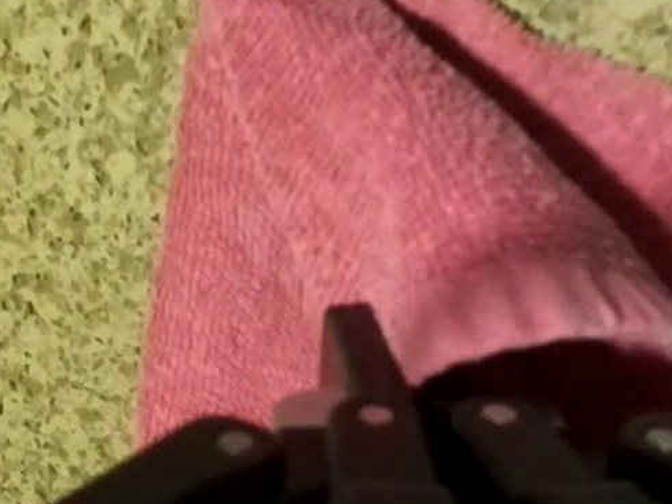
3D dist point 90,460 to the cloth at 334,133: 13.8 cm
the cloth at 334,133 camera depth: 19.6 cm
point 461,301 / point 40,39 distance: 14.2 cm
